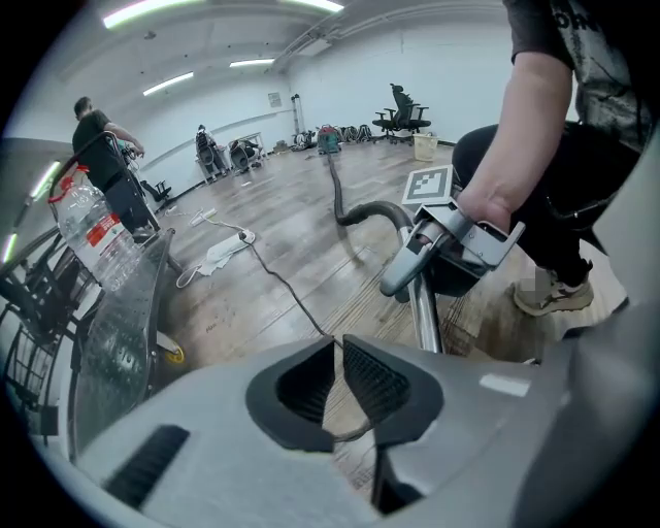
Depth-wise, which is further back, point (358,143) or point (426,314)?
point (358,143)
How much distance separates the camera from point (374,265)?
44.2 centimeters
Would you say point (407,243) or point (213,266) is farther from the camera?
point (213,266)
